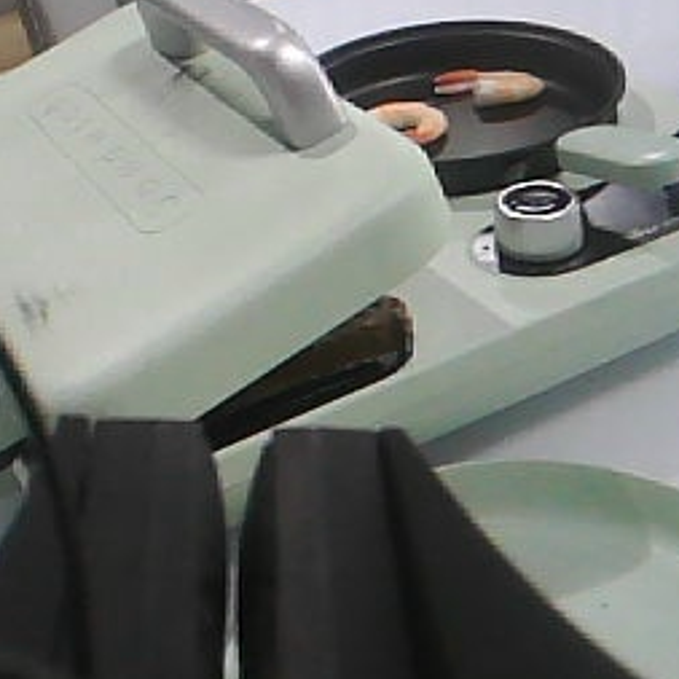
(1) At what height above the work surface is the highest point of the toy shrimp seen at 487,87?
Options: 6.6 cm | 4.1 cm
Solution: 6.6 cm
